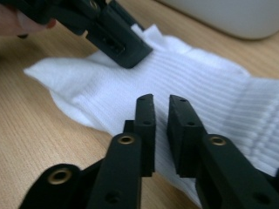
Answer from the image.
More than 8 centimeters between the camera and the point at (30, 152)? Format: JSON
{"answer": true}
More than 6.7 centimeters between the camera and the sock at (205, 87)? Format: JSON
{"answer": true}
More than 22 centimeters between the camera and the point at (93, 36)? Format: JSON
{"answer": false}
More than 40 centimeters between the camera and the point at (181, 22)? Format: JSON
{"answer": false}
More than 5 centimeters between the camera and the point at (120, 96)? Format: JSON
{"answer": true}
